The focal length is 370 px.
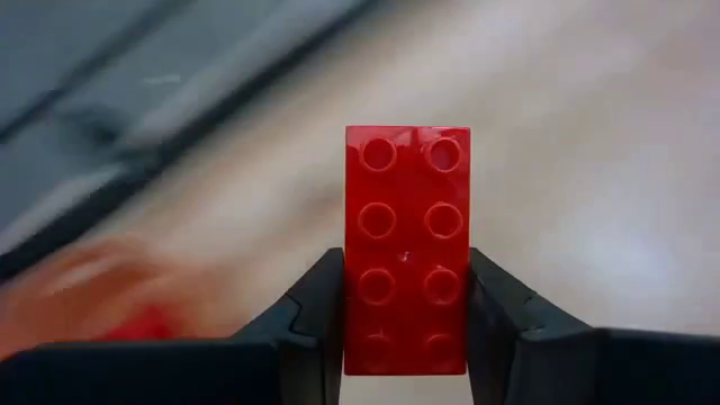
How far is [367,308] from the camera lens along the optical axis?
0.087 meters

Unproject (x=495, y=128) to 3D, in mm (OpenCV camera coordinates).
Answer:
(75, -43, 205)

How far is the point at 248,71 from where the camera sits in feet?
0.805

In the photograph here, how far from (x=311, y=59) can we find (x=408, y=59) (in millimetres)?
64

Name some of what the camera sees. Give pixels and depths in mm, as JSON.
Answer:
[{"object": "red block", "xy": [406, 225], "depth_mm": 87}]

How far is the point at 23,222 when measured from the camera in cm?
25.7

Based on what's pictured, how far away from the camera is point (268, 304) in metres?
0.212

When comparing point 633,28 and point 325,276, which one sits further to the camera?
point 633,28

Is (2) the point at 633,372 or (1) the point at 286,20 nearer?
(2) the point at 633,372

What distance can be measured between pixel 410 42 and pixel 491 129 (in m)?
0.076

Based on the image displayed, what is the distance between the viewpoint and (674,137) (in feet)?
0.611

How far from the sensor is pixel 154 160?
0.805ft

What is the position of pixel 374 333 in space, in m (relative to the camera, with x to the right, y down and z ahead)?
(0.003, 0.030, 0.087)

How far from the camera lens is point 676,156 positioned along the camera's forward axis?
18.4cm

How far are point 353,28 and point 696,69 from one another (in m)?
0.193

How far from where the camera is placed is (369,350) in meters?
0.087

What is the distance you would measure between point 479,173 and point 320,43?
0.134m

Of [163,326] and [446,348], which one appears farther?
[163,326]
